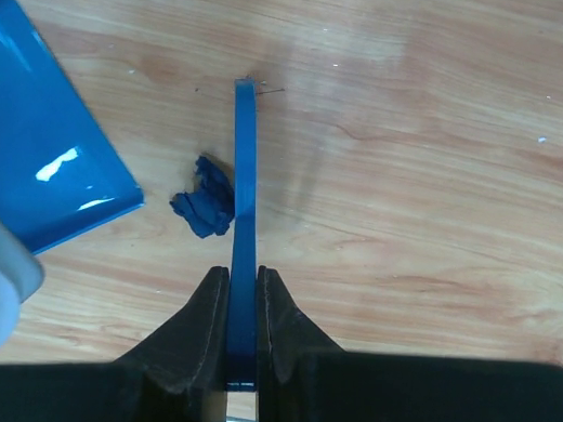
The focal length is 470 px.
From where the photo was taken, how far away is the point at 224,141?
0.253 metres

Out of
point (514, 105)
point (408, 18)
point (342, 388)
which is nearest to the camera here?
point (342, 388)

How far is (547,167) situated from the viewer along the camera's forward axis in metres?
0.271

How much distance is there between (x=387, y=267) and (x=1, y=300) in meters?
0.224

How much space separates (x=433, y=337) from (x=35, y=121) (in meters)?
0.290

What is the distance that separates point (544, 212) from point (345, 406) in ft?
0.966

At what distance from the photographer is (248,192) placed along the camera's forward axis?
0.136 metres

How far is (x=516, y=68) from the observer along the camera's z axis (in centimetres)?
24.3

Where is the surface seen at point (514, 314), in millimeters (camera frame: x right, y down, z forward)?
(156, 70, 324)

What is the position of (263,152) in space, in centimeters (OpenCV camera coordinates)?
(-1.1, -3.3, 25.8)

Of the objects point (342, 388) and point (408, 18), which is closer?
point (342, 388)

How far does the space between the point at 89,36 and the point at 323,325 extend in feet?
0.751

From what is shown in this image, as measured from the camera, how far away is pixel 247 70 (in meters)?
0.236

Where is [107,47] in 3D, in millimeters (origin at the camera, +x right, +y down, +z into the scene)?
(-87, -82, 226)

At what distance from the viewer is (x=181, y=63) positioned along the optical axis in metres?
0.232

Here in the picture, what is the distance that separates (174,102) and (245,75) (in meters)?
0.040

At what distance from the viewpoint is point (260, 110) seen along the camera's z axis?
0.247m

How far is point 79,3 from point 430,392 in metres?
0.240

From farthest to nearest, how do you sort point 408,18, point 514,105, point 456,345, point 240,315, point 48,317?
point 456,345, point 48,317, point 514,105, point 408,18, point 240,315

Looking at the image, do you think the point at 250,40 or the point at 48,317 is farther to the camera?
the point at 48,317

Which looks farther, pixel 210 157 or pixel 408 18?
pixel 210 157

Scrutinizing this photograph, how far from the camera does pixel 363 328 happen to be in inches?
12.84

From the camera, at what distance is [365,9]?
0.738ft
